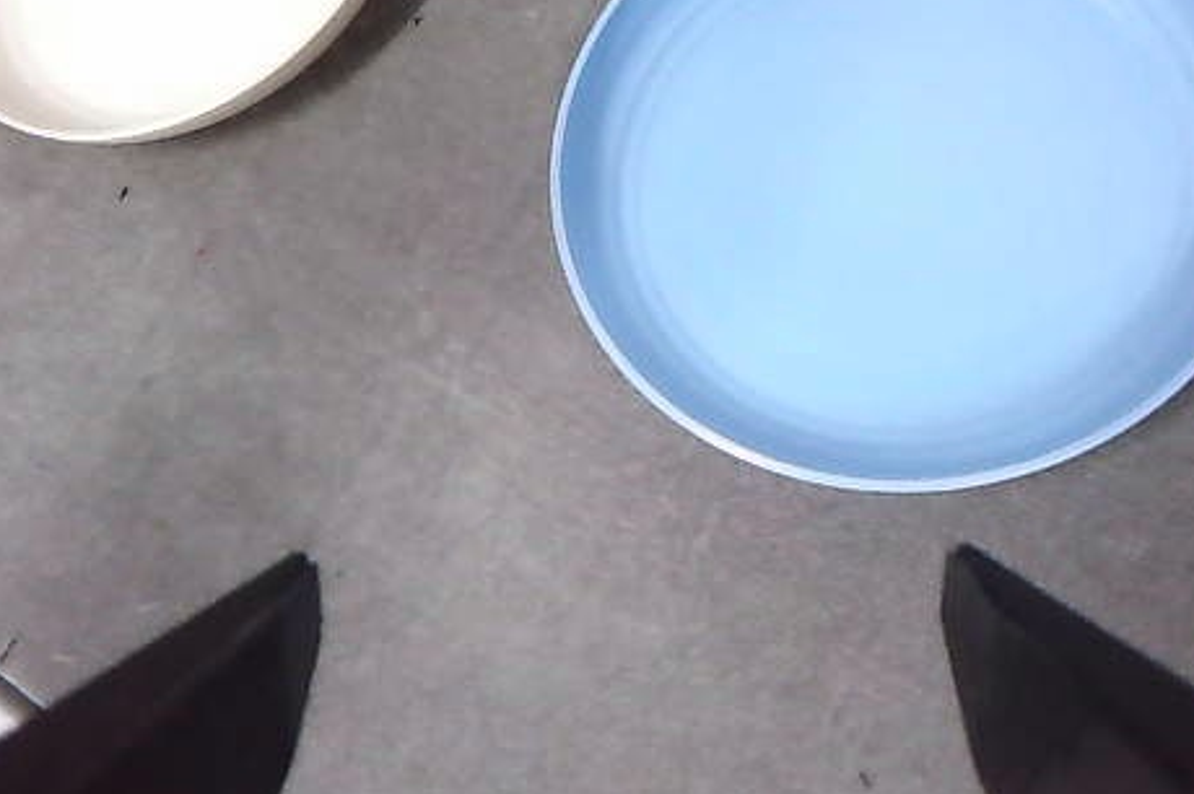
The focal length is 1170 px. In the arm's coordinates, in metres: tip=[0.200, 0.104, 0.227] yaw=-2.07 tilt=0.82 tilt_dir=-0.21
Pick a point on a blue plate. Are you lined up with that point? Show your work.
Blue plate: at (925, 136)
Where the gripper would land if lowered straight down: (858, 727)
Error right in the picture ≈ 0.032 m
Error up in the picture ≈ 0.164 m
Picture right, in the arm's axes = (cos(yaw), sin(yaw)) = (cos(-2.07), sin(-2.07)) = (-0.479, -0.878)
Picture up, in the arm's axes = (-sin(yaw), cos(yaw)) = (0.878, -0.479)
Move = error right × picture right + error up × picture up = 0.032 × (-0.479, -0.878) + 0.164 × (0.878, -0.479) = (0.129, -0.107) m
Goal = tip + move = (0.200, 0.104) + (0.129, -0.107) = (0.329, -0.003) m
Distance to move = √(0.129² + (-0.107)²) = 0.168 m
Lined up (within 0.02 m)? 0.168 ≥ 0.02, so no
